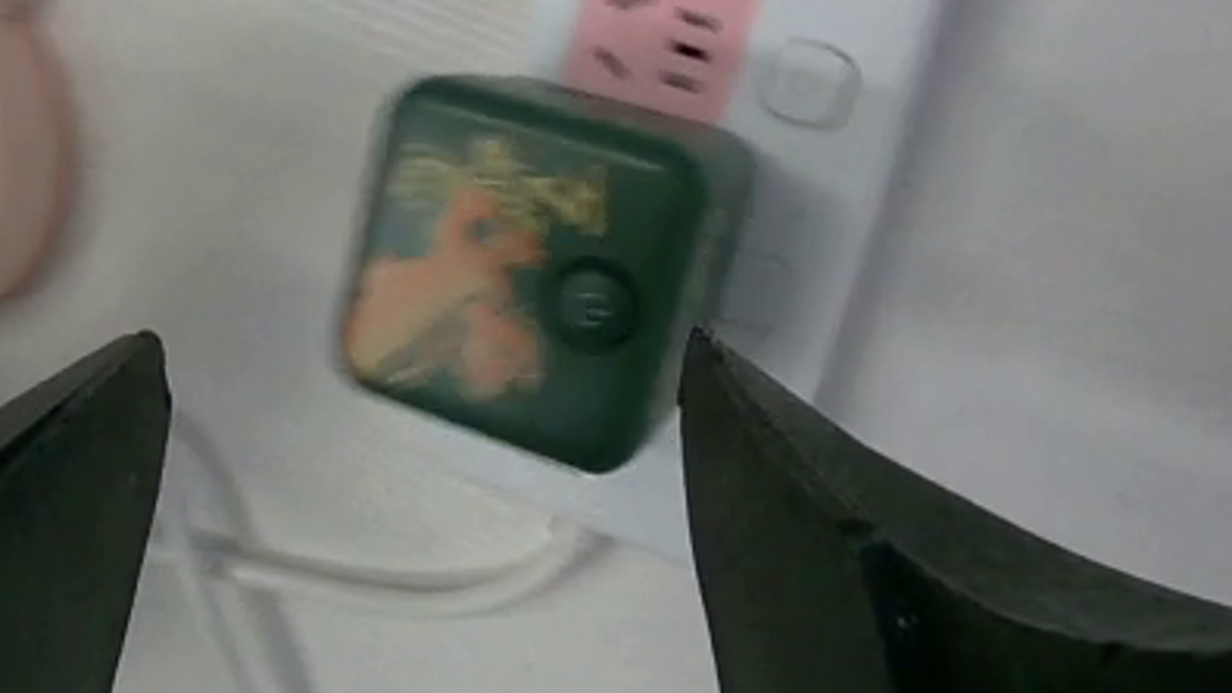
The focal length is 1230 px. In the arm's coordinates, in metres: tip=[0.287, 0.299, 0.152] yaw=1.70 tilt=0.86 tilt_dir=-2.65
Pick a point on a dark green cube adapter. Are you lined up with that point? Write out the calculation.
Dark green cube adapter: at (544, 248)
Going straight down, the gripper lands at: (553, 304)
Offset right in the picture ~ -0.002 m
Offset up in the picture ~ 0.008 m
Picture right, in the arm's axes = (cos(yaw), sin(yaw)) = (cos(1.70), sin(1.70)) = (-0.129, 0.992)
Picture up, in the arm's axes = (-sin(yaw), cos(yaw)) = (-0.992, -0.129)
Move = offset right * picture right + offset up * picture up = -0.002 * (-0.129, 0.992) + 0.008 * (-0.992, -0.129) = (-0.008, -0.003) m
New position = tip + move = (0.287, 0.299) + (-0.008, -0.003) = (0.279, 0.296) m
Length of the move = sqrt((-0.008)**2 + (-0.003)**2) = 0.009 m
Lined up (within 0.02 m)? 0.009 < 0.02, so yes
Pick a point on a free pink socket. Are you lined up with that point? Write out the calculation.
Free pink socket: at (662, 29)
Going straight down, the gripper lands at: (553, 304)
Offset right in the picture ~ 0.003 m
Offset up in the picture ~ 0.046 m
Picture right, in the arm's axes = (cos(yaw), sin(yaw)) = (cos(1.70), sin(1.70)) = (-0.129, 0.992)
Picture up, in the arm's axes = (-sin(yaw), cos(yaw)) = (-0.992, -0.129)
Move = offset right * picture right + offset up * picture up = 0.003 * (-0.129, 0.992) + 0.046 * (-0.992, -0.129) = (-0.046, -0.003) m
New position = tip + move = (0.287, 0.299) + (-0.046, -0.003) = (0.241, 0.296) m
Length of the move = sqrt((-0.046)**2 + (-0.003)**2) = 0.046 m
Lined up (within 0.02 m)? 0.046 >= 0.02, so no
